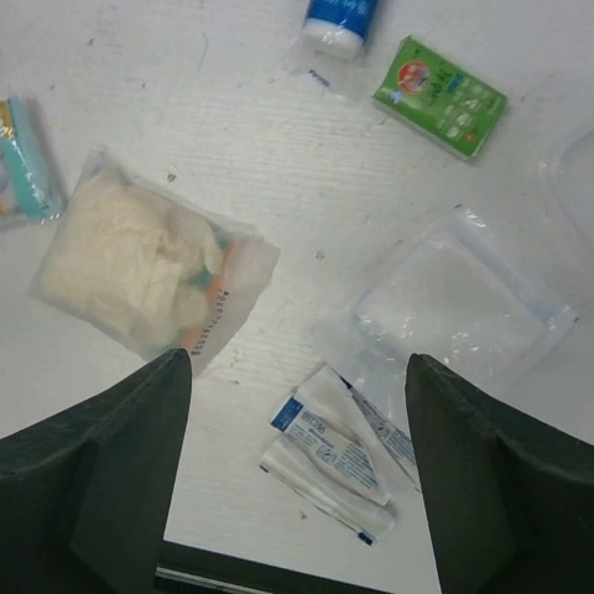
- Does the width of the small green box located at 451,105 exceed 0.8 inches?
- yes
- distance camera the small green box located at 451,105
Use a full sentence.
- Looking through the camera, the small green box located at 451,105 is about 10.1 inches away.
